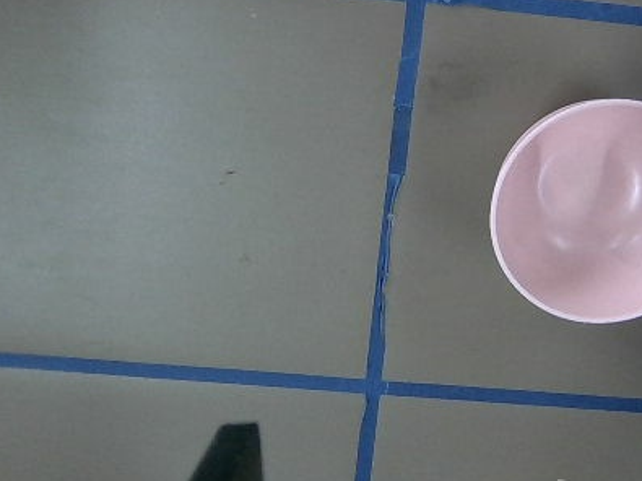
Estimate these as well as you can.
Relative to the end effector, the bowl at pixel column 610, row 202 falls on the right.
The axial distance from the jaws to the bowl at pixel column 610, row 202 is 274 millimetres.
